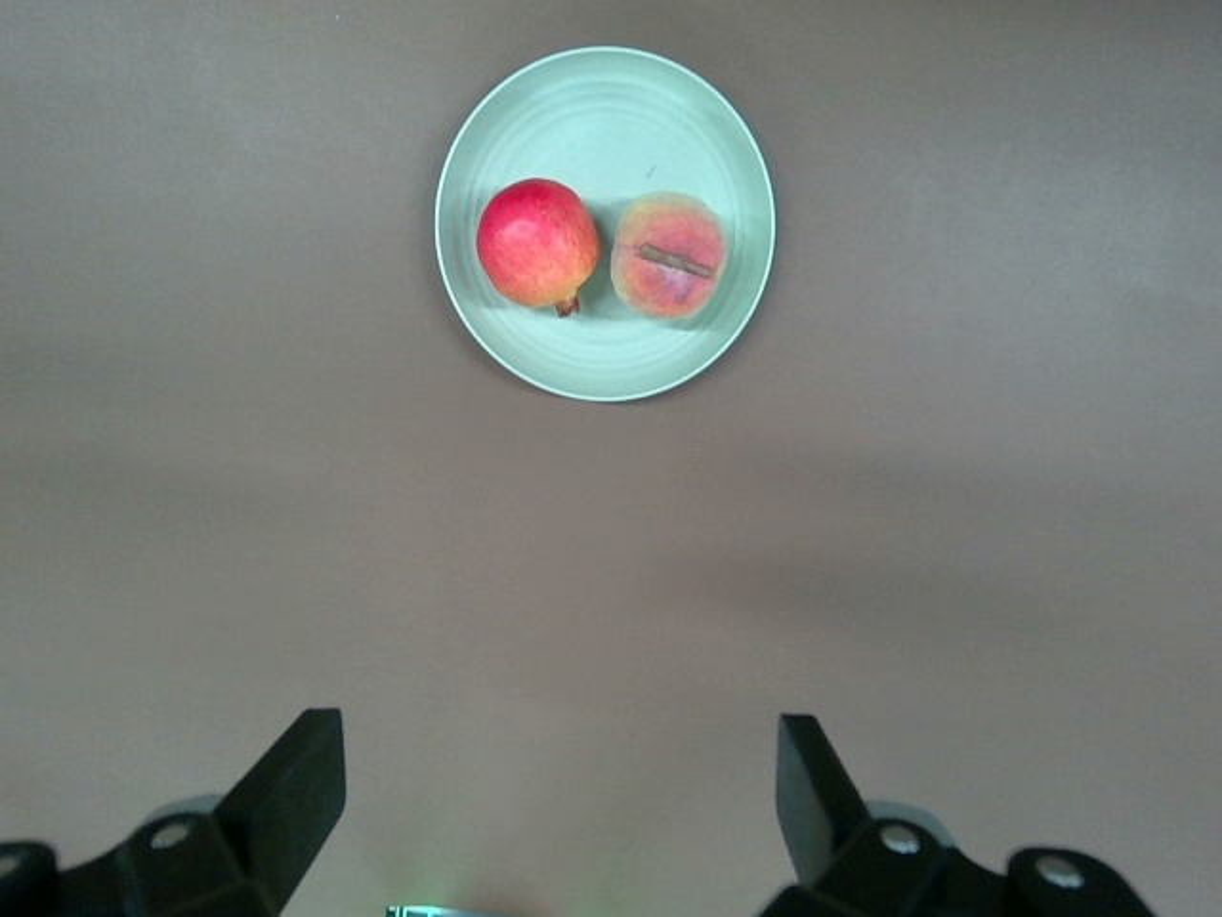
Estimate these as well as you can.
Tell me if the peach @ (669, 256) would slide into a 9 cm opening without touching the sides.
Yes.
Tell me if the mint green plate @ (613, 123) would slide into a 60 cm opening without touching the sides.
Yes.
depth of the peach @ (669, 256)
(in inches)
I'd say 18.0 in.
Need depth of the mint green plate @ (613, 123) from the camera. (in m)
It's about 0.492 m away.
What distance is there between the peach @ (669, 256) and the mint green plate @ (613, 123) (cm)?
Straight line: 11.1 cm.
